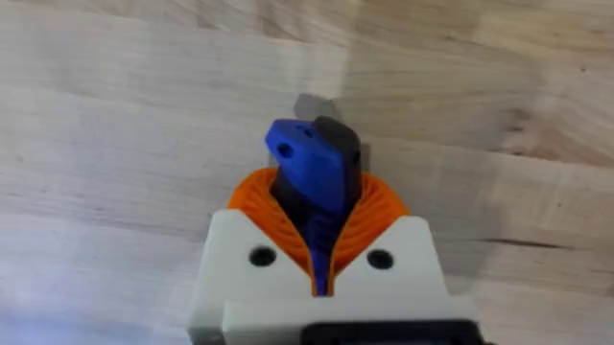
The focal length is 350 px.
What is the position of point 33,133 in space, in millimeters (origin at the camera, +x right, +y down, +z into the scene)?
(-174, -21, 219)

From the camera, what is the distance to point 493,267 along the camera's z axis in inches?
9.42

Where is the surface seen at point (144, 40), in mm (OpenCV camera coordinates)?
(-92, -70, 193)

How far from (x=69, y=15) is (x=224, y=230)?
150mm

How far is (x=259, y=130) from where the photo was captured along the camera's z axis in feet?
0.690

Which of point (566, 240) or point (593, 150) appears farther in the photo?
point (566, 240)

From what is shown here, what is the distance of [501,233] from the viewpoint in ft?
0.750

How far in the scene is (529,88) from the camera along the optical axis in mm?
192

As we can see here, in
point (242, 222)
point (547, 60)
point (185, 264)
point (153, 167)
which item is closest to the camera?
point (242, 222)

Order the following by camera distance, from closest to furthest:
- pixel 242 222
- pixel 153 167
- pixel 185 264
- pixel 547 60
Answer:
pixel 242 222, pixel 547 60, pixel 153 167, pixel 185 264

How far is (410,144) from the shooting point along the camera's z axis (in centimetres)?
20.8

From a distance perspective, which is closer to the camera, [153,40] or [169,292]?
[153,40]

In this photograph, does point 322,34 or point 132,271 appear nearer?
point 322,34

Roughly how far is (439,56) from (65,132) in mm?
226

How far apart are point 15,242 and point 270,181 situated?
211 mm

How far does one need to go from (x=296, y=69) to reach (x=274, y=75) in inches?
0.51

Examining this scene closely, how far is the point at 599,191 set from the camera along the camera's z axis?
8.40 inches

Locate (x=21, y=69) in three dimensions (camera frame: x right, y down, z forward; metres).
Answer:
(-0.168, -0.057, 0.203)

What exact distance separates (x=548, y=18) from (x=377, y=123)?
0.100 meters

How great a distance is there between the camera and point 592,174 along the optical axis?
0.210 meters

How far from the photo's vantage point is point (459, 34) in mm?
184

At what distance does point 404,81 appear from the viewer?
195mm

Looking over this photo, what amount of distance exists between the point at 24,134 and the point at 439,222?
0.883ft
